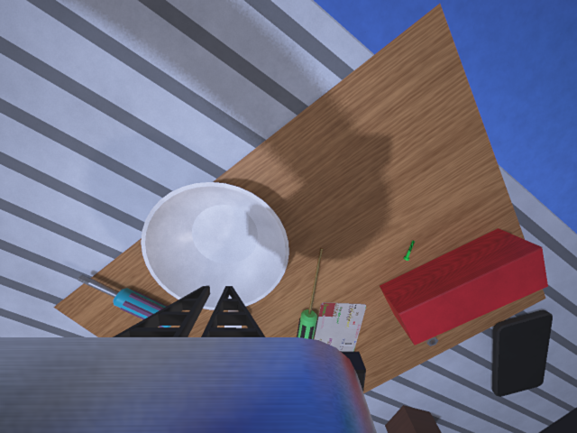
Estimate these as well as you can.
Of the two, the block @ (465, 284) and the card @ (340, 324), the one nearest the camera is the block.
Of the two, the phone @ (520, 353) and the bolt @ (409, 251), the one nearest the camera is the bolt.
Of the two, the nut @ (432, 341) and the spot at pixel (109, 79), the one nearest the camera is the spot at pixel (109, 79).
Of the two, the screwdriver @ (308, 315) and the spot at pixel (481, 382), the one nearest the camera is the screwdriver @ (308, 315).
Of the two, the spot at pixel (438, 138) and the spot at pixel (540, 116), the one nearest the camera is the spot at pixel (438, 138).
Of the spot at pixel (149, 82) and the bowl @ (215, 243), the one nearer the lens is the spot at pixel (149, 82).
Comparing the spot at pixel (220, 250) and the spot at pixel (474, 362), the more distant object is the spot at pixel (474, 362).
